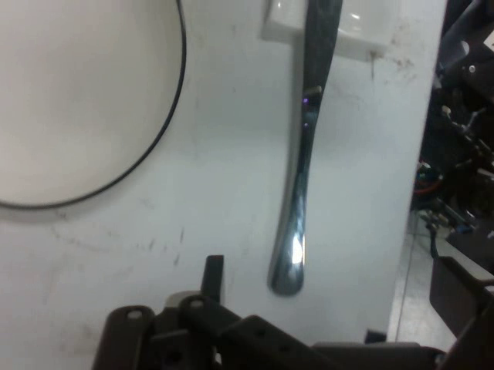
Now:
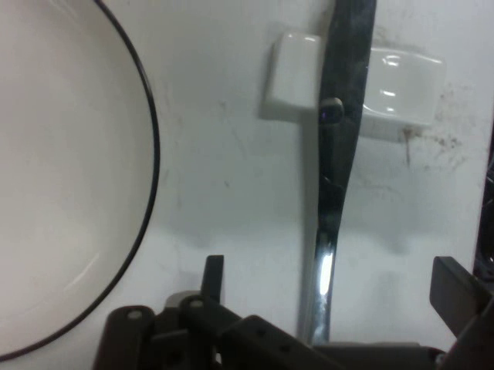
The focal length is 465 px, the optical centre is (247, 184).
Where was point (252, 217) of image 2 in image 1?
[252, 116]
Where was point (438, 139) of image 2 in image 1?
[396, 60]
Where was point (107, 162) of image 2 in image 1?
[144, 67]
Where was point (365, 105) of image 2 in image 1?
[340, 28]
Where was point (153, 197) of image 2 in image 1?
[178, 96]
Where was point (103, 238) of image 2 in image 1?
[139, 126]
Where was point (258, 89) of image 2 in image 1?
[260, 16]
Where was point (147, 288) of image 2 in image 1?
[170, 167]
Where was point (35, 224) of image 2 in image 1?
[88, 113]
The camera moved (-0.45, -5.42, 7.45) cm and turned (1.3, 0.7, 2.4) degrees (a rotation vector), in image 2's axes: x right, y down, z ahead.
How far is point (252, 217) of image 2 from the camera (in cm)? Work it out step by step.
Match in image 1: (252, 116)
Lens distortion: small
With the camera's turn undone = (252, 116) rotated by (-1.3, -0.7, -2.4) degrees = (244, 127)
Shift in y = 127 − 217 = -90 px
Pixels from centre = 127 − 184 = -57 px
Depth = (focal length × move down − pixels from centre × move ahead) ÷ shift = (465 × (-5.42) − (-57) × 7.45) ÷ (-90) = (-2520.3 − (-424.65)) ÷ (-90) = -2095.65 ÷ (-90) = 23.3 cm
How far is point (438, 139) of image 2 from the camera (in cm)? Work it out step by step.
Match in image 1: (396, 60)
Lens distortion: small
With the camera's turn undone = (396, 60) rotated by (-1.3, -0.7, -2.4) degrees = (384, 66)
Shift in y = 66 − 139 = -73 px
Pixels from centre = 66 − 184 = -118 px
Depth = (focal length × move down − pixels from centre × move ahead) ÷ shift = (465 × (-5.42) − (-118) × 7.45) ÷ (-73) = (-2520.3 − (-879.1)) ÷ (-73) = -1641.2 ÷ (-73) = 22.5 cm
